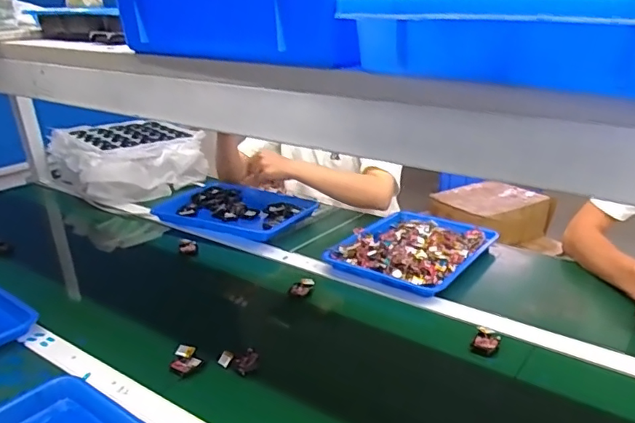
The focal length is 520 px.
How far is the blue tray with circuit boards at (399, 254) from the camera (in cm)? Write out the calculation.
Endpoints: (323, 258), (497, 234)
Real size ≈ 35.3 cm
Apparent size = √((497 - 323)² + (258 - 234)²) = 176 px
Distance from the camera = focal length × real size / apparent size = 520 × 35.3 / 176 = 104.3 cm
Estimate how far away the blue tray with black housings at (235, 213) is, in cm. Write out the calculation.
Endpoints: (161, 202), (304, 221)
Real size ≈ 34.1 cm
Apparent size = √((304 - 161)² + (221 - 202)²) = 144 px
Distance from the camera = focal length × real size / apparent size = 520 × 34.1 / 144 = 123.1 cm
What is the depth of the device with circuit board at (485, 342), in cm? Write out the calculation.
Endpoints: (472, 338), (499, 349)
Real size ≈ 4.3 cm
Apparent size = √((499 - 472)² + (349 - 338)²) = 29 px
Distance from the camera = focal length × real size / apparent size = 520 × 4.3 / 29 = 77.1 cm
